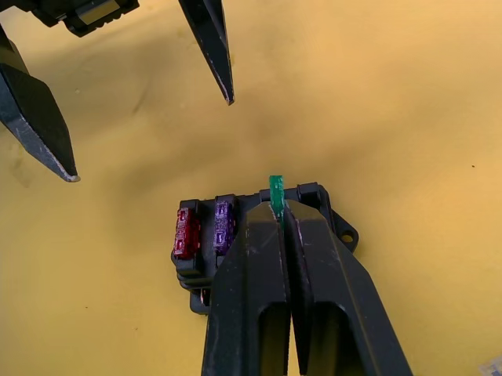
<question>If the red fuse at pixel [187, 243] were moved to the other side of the green fuse at pixel [276, 179], which way would it travel in the picture, right or left? Answer in JSON.</question>
<answer>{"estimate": "right"}</answer>
<question>Drawing a vertical line through the green fuse at pixel [276, 179], how many of the red fuse at pixel [187, 243] and the green fuse at pixel [276, 179] lie strictly to its left in the picture: none or one? Answer in JSON.</question>
<answer>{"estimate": "one"}</answer>
<question>With y pointing up, when moving the mouse from the green fuse at pixel [276, 179] to the red fuse at pixel [187, 243], is the vertical offset positive or negative? Answer in JSON.</question>
<answer>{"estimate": "negative"}</answer>
